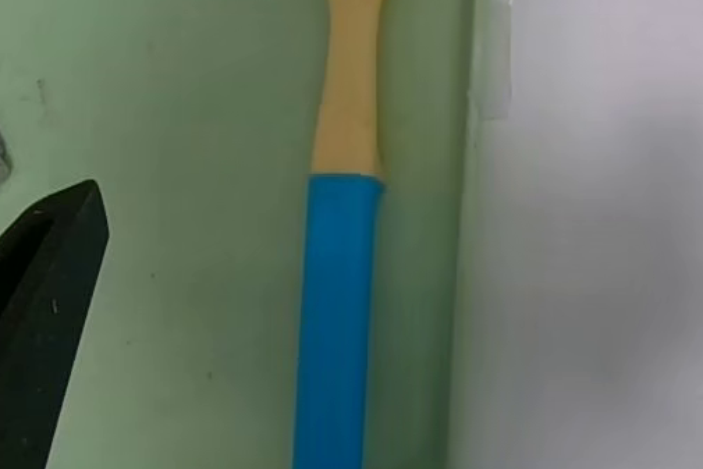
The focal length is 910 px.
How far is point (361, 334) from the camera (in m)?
0.185
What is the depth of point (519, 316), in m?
0.194
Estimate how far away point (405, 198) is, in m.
0.198
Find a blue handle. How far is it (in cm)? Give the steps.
Location: (344, 195)
Opposite edges: (298, 362), (366, 367)
Size in pixels = √((366 − 298)² + (367 − 362)²) = 68 px
Real size ≈ 1.4 cm
Distance = focal length × real size / size in pixels = 910 × 1.4 / 68 = 18.7 cm
